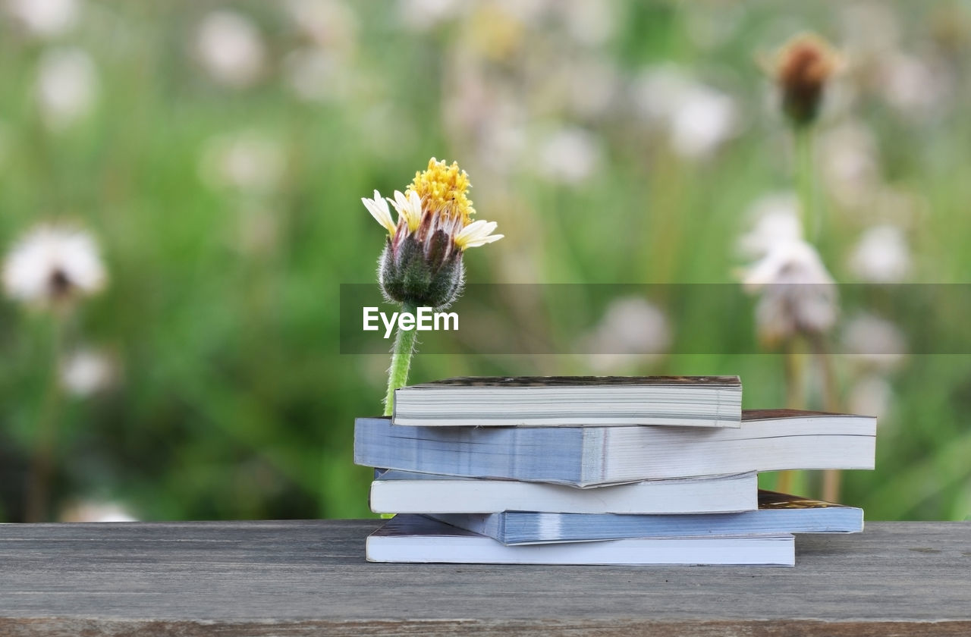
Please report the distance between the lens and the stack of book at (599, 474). 18.1 centimetres
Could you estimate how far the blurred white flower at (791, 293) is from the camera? 25.5 centimetres
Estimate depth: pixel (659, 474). 18.5 centimetres
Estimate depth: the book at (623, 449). 18.2 centimetres
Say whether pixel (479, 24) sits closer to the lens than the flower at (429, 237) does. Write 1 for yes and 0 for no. 0
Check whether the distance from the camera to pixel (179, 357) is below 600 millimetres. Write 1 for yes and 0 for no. 1
